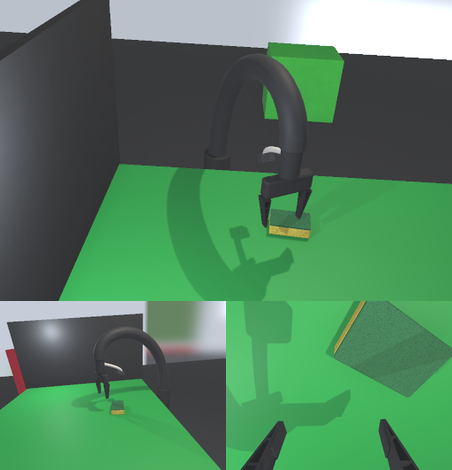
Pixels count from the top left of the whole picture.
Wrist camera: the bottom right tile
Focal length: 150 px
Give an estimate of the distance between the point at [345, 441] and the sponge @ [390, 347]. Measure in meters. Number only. 0.194
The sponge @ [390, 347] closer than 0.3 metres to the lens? Yes.
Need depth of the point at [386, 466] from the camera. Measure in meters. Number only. 0.324
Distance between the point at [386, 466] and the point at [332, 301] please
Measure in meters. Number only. 0.328
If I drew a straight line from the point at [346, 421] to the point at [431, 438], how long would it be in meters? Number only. 0.162
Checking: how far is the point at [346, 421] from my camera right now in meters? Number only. 0.250
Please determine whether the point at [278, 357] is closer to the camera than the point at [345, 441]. Yes.
